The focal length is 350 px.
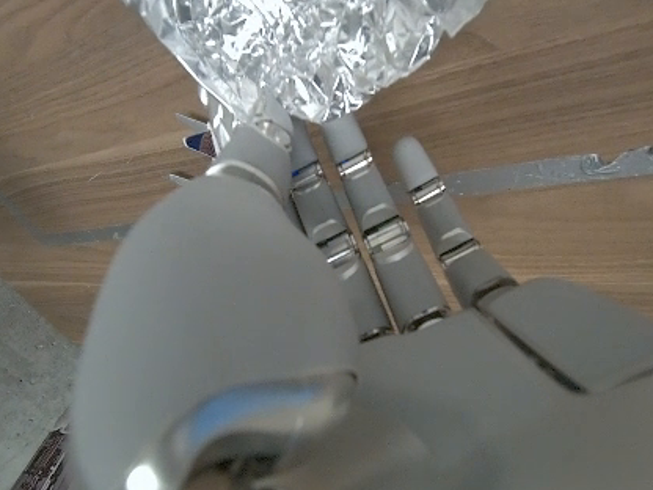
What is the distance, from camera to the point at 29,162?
0.400 metres

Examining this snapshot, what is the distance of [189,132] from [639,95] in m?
0.314

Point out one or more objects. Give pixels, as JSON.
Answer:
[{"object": "foil", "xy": [305, 22]}]

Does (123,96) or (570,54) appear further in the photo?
(123,96)

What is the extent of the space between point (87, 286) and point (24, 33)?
14.06 inches

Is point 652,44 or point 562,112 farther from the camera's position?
point 562,112

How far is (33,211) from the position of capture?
0.459m

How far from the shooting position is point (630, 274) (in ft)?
0.859

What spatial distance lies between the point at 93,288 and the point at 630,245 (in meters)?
0.651

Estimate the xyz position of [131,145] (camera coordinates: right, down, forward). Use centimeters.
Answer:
(-18.6, -8.7, 33.5)

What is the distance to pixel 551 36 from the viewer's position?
19.2 cm

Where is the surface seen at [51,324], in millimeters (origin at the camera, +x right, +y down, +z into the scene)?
(-557, 148, 706)

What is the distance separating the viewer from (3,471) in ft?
2.003

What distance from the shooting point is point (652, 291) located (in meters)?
0.265

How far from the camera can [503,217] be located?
0.265 meters

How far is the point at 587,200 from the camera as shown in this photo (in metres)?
0.238

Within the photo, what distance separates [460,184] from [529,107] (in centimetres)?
6.2

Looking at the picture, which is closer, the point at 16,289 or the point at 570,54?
the point at 570,54
